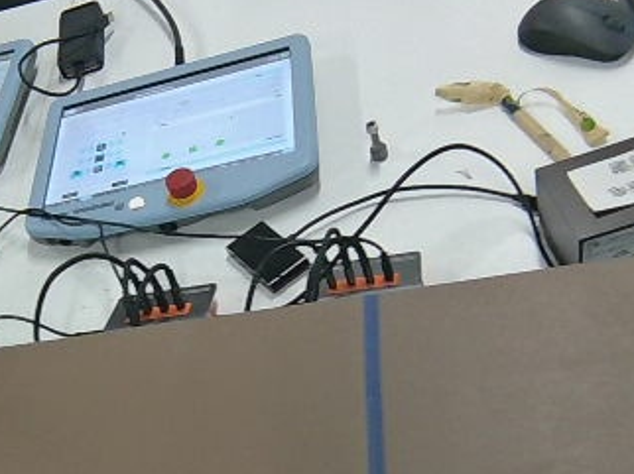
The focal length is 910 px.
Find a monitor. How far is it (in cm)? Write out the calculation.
Pixel: (190, 142)
Edges: (34, 181), (313, 112)
Size in the image = sqrt((313 - 34)^2 + (181 - 112)^2) = 287 px
True size ≈ 29.3 cm
Distance from the camera = focal length * true size / size in the image = 910 * 29.3 / 287 = 92.9 cm
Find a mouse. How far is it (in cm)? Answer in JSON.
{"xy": [579, 24], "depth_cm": 82.2}
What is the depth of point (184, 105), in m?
0.938
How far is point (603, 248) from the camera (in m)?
0.635
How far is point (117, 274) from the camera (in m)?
0.788
